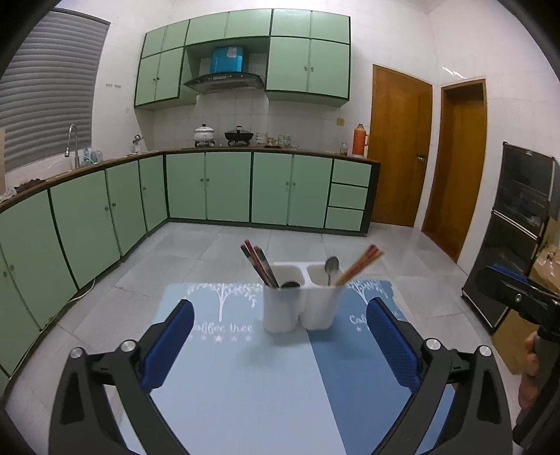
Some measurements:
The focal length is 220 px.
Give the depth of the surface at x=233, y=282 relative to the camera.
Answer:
52.6in
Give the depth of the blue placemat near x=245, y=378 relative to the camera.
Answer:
11.5in
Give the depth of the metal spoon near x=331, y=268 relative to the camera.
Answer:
15.8in
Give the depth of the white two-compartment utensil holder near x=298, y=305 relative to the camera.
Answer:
14.2in
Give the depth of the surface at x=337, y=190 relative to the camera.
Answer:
75.4in
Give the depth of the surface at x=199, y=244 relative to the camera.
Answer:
68.6in
